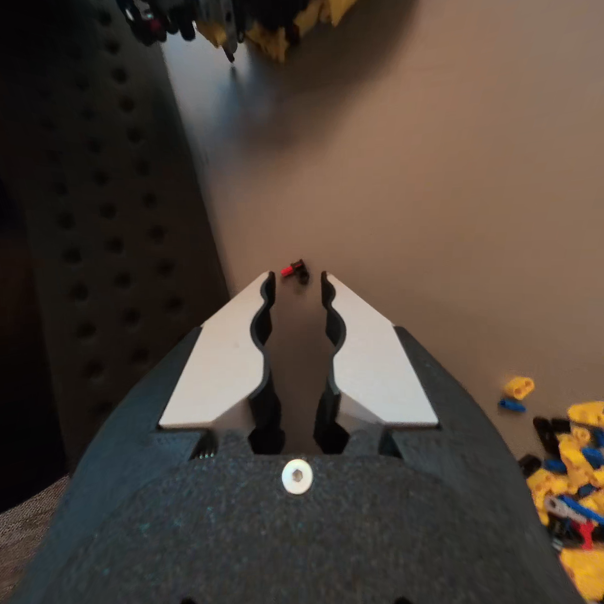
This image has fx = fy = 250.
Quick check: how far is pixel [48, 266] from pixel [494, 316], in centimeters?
Roughly 27.5 centimeters.
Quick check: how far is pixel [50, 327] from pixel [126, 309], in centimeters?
Roughly 4.1 centimeters.
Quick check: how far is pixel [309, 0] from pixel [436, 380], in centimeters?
Roughly 24.9 centimeters.
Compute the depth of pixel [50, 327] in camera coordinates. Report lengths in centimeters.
Roughly 13.8 centimeters.
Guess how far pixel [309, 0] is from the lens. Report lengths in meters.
Roughly 0.171 meters.
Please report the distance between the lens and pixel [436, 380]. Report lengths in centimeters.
Roughly 7.4 centimeters.
